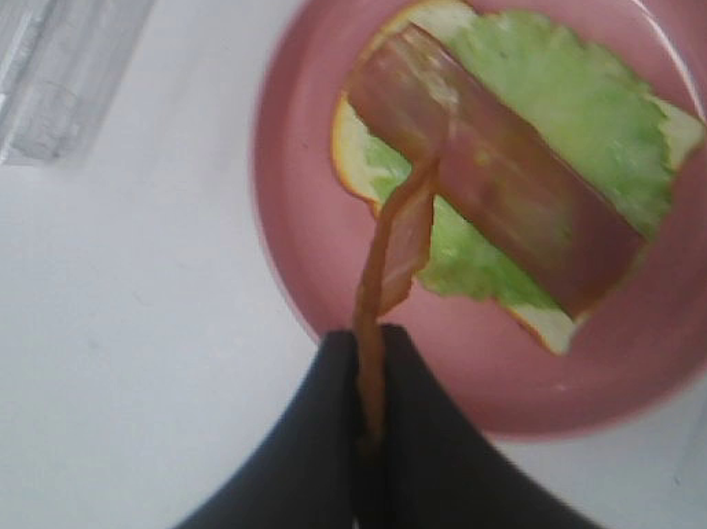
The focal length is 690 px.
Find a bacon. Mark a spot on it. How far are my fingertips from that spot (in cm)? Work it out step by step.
Where the fingertips would meet: at (353, 379), depth ≈ 12.0 cm
Bacon: at (417, 100), depth ≈ 26.6 cm
Forward = object depth - fingertip depth = 26.6 - 12.0 = 14.6 cm
Right of the fingertips ≈ 2.5 cm
Down from the fingertips ≈ -7.0 cm
Total distance = √(forward² + right² + down²) = √(14.6² + 2.5² + (-7.0)²) = 16.4 cm
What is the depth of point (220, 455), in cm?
30.5
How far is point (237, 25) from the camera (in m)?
0.322
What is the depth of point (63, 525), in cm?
31.1
